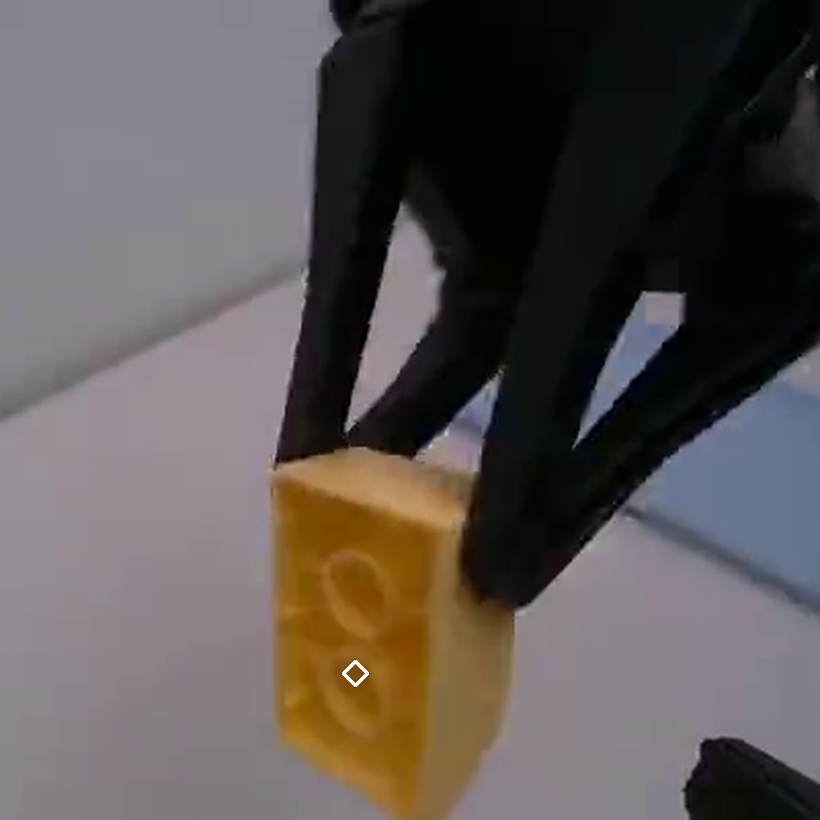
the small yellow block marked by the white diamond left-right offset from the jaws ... 0.3 in to the right
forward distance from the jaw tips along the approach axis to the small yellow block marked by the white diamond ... 0.8 in
